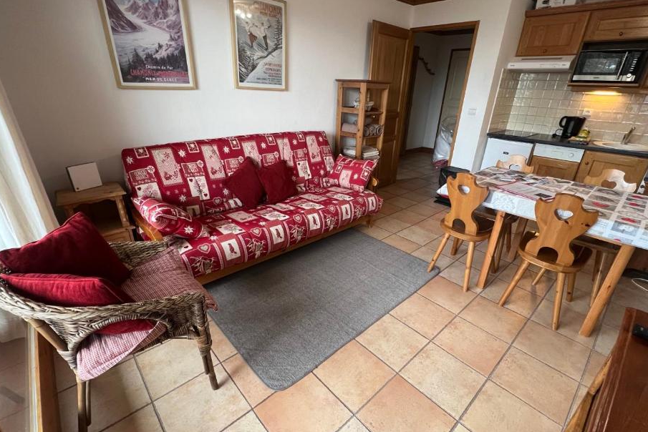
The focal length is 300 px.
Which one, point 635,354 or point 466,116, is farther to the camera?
point 466,116

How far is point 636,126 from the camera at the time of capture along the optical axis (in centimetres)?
322

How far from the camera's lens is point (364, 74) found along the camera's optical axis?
373 centimetres

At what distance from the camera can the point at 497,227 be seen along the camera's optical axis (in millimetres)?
2015

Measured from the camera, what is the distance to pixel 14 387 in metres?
1.11

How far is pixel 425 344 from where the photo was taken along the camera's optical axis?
172 centimetres

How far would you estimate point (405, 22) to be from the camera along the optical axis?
3886 mm

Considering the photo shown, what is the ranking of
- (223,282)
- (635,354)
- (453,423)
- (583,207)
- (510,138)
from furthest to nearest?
1. (510,138)
2. (223,282)
3. (583,207)
4. (453,423)
5. (635,354)

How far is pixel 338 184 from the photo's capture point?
314 centimetres

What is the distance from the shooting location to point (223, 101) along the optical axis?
2.65 m

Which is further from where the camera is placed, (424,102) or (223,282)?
(424,102)

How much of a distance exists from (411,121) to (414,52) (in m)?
1.27

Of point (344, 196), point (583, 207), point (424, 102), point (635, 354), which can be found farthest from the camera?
point (424, 102)

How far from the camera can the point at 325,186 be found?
10.3 ft

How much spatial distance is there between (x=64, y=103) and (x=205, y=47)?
3.49 ft

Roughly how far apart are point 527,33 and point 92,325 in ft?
15.4

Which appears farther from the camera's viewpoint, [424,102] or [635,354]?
[424,102]

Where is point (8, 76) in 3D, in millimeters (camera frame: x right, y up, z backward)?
(-1832, 812, -1783)

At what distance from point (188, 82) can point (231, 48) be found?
48 centimetres

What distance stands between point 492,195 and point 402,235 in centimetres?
118

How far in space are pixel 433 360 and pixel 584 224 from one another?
1058 millimetres

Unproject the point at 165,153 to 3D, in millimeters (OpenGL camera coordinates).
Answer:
(-1195, 470, -2290)

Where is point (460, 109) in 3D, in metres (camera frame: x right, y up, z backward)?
(1.74, 1.36, -3.83)
